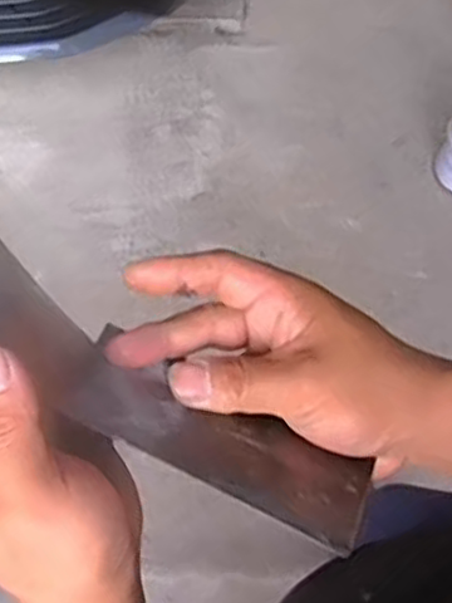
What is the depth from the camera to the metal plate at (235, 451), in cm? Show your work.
Opposite edges: (83, 368), (364, 515)
Physical size across the view ≈ 13.3 cm
Size in pixels = √((364 - 83)² + (515 - 368)²) = 317 px
Focal length ≈ 790 px
Distance from the camera = focal length × physical size / size in pixels = 790 × 13.3 / 317 = 33.1 cm
